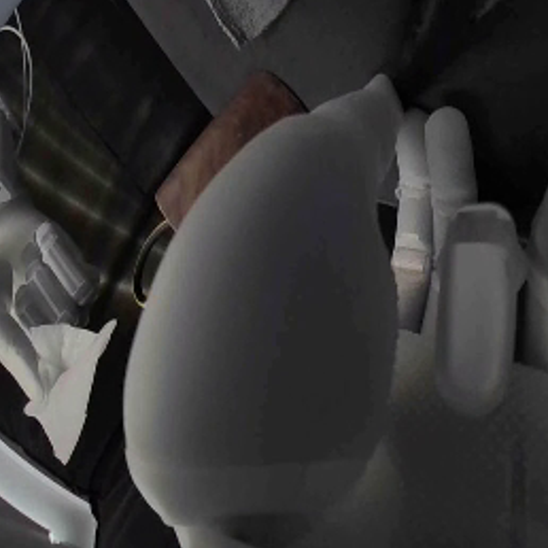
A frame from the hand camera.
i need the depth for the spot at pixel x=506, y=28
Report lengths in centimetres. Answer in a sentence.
From where the picture was taken, the spot at pixel x=506, y=28 is about 5.3 cm away.
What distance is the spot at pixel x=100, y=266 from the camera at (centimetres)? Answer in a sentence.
The spot at pixel x=100, y=266 sits 113.6 cm from the camera.
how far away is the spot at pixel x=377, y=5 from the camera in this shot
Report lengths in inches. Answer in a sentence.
The distance between the lens and the spot at pixel x=377, y=5 is 3.5 in.
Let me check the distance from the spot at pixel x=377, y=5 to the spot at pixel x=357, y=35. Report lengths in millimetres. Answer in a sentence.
The estimated distance from the spot at pixel x=357, y=35 to the spot at pixel x=377, y=5 is 22 mm.
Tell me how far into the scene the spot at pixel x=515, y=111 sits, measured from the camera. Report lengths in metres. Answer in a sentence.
From the viewpoint of this photo, the spot at pixel x=515, y=111 is 0.072 m away.
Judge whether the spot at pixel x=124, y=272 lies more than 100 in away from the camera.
Nope
